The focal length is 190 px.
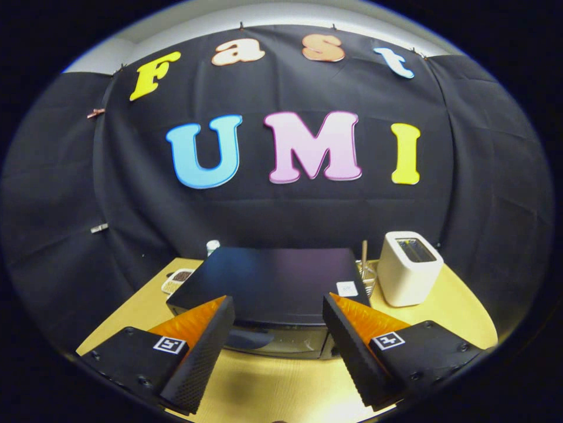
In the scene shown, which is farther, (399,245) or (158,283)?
(158,283)

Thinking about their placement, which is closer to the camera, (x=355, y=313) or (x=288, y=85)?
(x=355, y=313)

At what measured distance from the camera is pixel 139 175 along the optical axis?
2.295ft

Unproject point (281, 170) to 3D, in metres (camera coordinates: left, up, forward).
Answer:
(-0.001, 0.193, 0.764)

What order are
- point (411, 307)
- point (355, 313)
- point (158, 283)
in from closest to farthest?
point (355, 313) < point (411, 307) < point (158, 283)

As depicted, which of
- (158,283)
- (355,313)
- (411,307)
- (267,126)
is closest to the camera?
(355,313)

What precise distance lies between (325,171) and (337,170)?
0.054 meters

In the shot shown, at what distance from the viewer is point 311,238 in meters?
0.842

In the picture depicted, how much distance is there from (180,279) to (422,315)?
757 millimetres

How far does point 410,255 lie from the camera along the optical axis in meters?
0.398

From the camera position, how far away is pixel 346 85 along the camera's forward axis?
64.7cm

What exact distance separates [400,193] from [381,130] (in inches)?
13.32

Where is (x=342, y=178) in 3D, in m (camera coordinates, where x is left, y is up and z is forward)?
(-0.254, 0.157, 0.762)

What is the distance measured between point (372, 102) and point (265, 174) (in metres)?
0.623

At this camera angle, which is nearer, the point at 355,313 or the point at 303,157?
the point at 355,313

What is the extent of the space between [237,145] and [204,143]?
0.494ft

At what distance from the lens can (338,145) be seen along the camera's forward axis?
2.387 feet

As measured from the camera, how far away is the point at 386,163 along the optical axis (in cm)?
73.4

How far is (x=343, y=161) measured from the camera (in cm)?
74.6

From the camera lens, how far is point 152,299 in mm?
472

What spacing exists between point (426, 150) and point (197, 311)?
3.487 feet

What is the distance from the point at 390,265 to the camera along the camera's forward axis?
44.5cm

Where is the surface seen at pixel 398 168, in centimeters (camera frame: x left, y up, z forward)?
(-52.6, 22.5, 73.3)
